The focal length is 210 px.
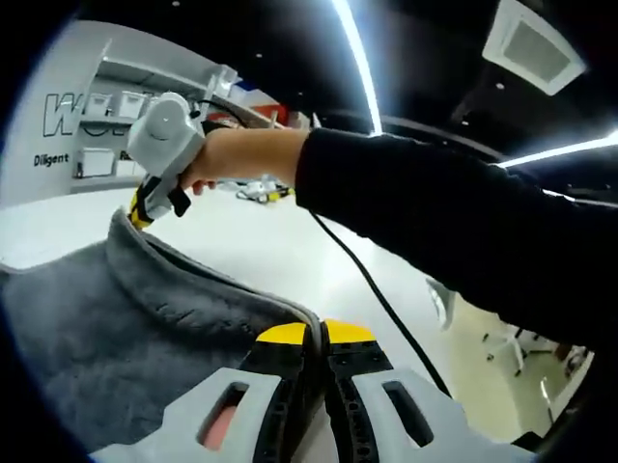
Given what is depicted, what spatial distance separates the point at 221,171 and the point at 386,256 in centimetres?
43.7

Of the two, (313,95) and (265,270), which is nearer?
(265,270)

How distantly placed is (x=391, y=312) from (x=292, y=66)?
145.45 inches

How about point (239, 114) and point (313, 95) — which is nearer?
point (239, 114)

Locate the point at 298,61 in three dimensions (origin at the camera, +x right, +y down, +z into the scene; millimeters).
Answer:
(-213, -2671, 2422)

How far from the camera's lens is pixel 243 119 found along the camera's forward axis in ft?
10.097

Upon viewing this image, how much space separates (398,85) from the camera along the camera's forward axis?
8.615ft

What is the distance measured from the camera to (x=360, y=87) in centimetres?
301.5

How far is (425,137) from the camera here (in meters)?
4.375

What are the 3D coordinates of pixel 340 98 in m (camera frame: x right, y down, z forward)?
(0.596, -2.779, 3.677)

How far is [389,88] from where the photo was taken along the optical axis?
282.7 centimetres

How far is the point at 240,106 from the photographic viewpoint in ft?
7.958

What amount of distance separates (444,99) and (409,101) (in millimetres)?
769

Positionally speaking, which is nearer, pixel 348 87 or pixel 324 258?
pixel 324 258

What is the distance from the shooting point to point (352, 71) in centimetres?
256.8

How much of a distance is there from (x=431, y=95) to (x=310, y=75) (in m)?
2.158

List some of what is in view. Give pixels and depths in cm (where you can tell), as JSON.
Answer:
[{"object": "black sleeve", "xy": [434, 223]}, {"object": "dark grey towel", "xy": [116, 317]}, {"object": "white table", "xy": [279, 257], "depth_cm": 36.1}, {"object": "black cable", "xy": [387, 306]}]

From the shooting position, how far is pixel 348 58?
2.219 meters
